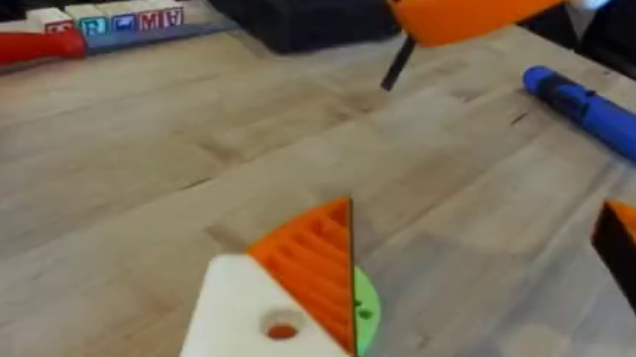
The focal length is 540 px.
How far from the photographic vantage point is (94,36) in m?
0.569

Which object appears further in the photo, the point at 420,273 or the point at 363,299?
the point at 420,273

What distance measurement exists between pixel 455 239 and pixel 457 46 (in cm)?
45.1

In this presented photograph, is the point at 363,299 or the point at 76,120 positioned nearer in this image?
the point at 363,299

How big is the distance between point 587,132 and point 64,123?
22.80 inches

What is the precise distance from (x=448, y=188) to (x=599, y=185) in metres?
0.186

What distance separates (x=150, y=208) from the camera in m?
0.400

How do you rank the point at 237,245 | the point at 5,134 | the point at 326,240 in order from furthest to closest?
the point at 5,134
the point at 237,245
the point at 326,240

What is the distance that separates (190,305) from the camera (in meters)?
0.337

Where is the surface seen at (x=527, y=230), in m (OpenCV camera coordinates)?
(0.185, 0.046, 0.466)

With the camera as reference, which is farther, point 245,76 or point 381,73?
point 381,73

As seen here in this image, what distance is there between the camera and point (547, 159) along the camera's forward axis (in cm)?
57.9

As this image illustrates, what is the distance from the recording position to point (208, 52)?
2.034 feet

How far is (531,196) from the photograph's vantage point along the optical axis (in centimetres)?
51.2

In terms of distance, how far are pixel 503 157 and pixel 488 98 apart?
0.142 m

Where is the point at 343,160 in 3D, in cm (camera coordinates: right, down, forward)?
(2.4, -1.6, 49.8)

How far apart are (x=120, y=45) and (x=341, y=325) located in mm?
550

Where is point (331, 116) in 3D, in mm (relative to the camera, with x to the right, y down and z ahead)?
(15, -64, 559)

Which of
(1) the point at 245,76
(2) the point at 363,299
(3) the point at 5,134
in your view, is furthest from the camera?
(1) the point at 245,76

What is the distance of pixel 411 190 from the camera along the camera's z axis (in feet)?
1.581

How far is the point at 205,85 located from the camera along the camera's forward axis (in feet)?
1.831

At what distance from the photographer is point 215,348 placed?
0.103 meters

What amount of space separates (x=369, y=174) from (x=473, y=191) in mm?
101
